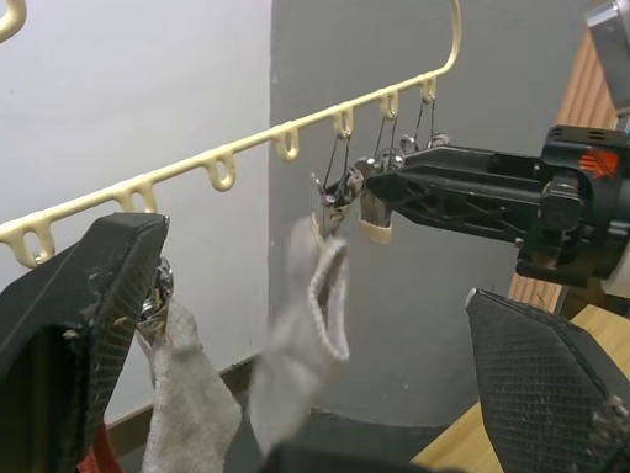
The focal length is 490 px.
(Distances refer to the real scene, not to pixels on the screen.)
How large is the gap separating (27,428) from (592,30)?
19.1 centimetres

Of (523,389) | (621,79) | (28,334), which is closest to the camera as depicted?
(28,334)

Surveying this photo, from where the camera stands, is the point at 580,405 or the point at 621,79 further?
the point at 621,79

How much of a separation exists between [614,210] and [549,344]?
4.32 inches

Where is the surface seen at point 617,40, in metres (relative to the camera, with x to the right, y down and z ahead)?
(0.097, -0.063, 0.161)

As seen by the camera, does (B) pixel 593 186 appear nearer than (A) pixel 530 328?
No

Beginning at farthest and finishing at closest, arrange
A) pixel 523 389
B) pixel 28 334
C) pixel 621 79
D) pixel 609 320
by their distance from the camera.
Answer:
pixel 609 320 > pixel 621 79 > pixel 523 389 > pixel 28 334

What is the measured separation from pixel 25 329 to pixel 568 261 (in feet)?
0.577

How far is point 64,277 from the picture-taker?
7.0 cm

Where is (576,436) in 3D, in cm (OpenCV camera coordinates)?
(3.9, 3.0, 7.3)

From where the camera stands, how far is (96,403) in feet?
0.231

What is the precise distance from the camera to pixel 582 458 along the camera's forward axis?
0.234 feet

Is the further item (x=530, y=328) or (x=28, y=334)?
(x=530, y=328)

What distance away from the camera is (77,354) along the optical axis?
2.50 inches

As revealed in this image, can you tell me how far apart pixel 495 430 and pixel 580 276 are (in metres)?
0.110

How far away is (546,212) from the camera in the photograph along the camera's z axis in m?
0.170

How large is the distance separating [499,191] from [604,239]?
0.038 meters

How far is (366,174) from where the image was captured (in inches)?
7.98

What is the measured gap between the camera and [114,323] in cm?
7.1

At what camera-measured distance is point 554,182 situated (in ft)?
0.569

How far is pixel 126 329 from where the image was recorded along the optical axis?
78mm

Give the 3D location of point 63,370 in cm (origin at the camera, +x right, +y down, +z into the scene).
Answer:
(-3.4, 1.8, 6.4)

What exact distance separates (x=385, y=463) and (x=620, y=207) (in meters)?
0.153
